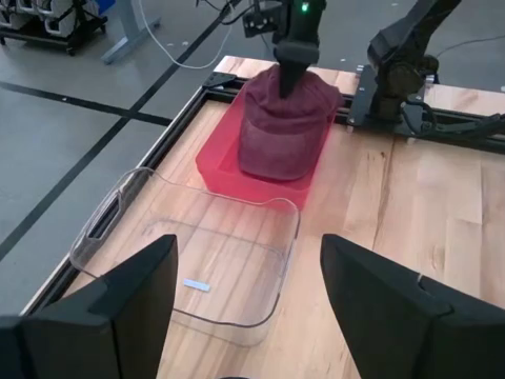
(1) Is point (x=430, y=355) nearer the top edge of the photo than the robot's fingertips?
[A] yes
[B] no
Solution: [B]
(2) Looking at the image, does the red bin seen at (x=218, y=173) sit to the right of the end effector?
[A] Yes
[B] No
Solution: [B]
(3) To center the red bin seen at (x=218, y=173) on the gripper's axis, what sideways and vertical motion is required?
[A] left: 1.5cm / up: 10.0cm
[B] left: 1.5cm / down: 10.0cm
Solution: [B]
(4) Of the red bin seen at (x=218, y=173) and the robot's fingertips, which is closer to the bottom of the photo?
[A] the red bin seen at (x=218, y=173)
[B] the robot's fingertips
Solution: [B]
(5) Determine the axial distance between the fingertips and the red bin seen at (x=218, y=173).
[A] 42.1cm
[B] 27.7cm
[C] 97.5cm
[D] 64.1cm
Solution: [A]
